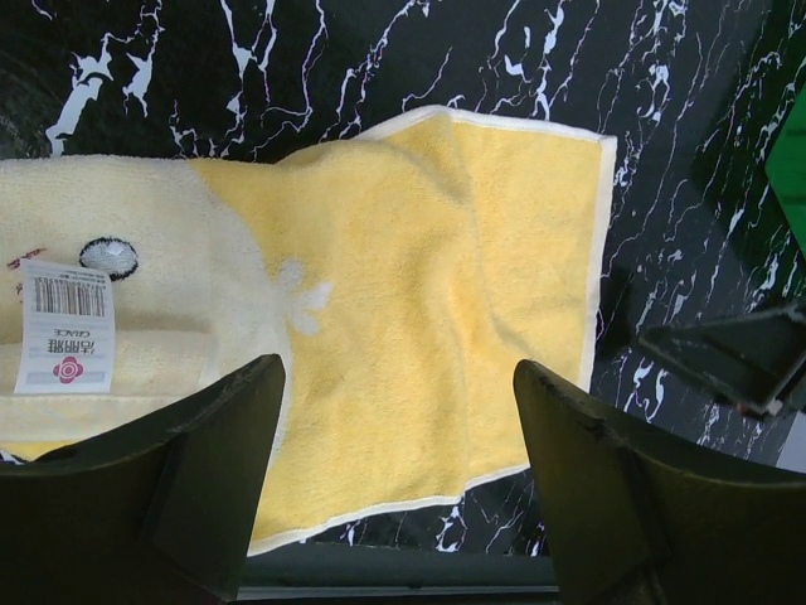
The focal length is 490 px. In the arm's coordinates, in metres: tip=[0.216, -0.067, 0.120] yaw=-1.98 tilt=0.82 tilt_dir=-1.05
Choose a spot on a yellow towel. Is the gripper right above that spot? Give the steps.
Yellow towel: at (407, 259)
Where the gripper would land: (276, 300)
Error right in the picture ≈ 0.072 m
Error up in the picture ≈ 0.016 m
Picture right, in the arm's axes = (cos(yaw), sin(yaw)) = (cos(-1.98), sin(-1.98)) = (-0.398, -0.917)
Picture up, in the arm's axes = (-sin(yaw), cos(yaw)) = (0.917, -0.398)
Move = error right × picture right + error up × picture up = 0.072 × (-0.398, -0.917) + 0.016 × (0.917, -0.398) = (-0.014, -0.072) m
New position = tip + move = (0.216, -0.067) + (-0.014, -0.072) = (0.202, -0.139) m
Distance to move = √((-0.014)² + (-0.072)²) = 0.073 m
Lined up (within 0.02 m)? 0.073 ≥ 0.02, so no
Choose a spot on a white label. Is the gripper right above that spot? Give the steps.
White label: at (68, 311)
Where the gripper would land: (276, 300)
Error right in the picture ≈ -0.084 m
Error up in the picture ≈ 0.009 m (as if seen from straight overhead; perspective puts the point's pixel below the landing spot)
Picture right, in the arm's axes = (cos(yaw), sin(yaw)) = (cos(-1.98), sin(-1.98)) = (-0.398, -0.917)
Picture up, in the arm's axes = (-sin(yaw), cos(yaw)) = (0.917, -0.398)
Move = error right × picture right + error up × picture up = -0.084 × (-0.398, -0.917) + 0.009 × (0.917, -0.398) = (0.042, 0.073) m
New position = tip + move = (0.216, -0.067) + (0.042, 0.073) = (0.258, 0.006) m
Distance to move = √(0.042² + 0.073²) = 0.084 m
Lined up (within 0.02 m)? 0.084 ≥ 0.02, so no
